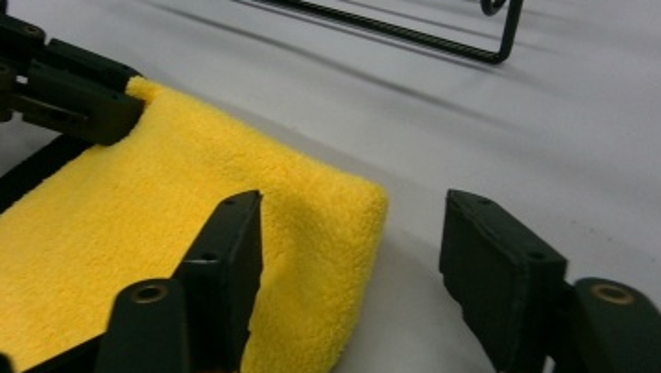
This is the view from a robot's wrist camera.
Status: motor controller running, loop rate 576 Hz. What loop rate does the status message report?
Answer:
576 Hz
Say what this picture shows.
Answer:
A robot's black gripper jaws are open around the corner of a fuzzy yellow cloth, which another black gripper is holding over a pale surface.
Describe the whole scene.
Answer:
A fuzzy yellow cloth fills the lower left, with a black gripper holding it at the upper left and two black jaws open in the foreground, one on each side of its corner. The surface beneath is pale grey or white. Part of a black wire frame is visible along the top.
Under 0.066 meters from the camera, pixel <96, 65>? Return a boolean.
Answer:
False
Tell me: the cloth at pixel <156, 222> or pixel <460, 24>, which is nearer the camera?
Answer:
cloth at pixel <156, 222>
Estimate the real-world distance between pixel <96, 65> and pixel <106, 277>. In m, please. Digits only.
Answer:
0.093
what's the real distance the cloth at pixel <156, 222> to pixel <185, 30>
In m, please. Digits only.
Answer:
0.134
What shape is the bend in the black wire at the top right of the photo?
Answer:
A rounded corner
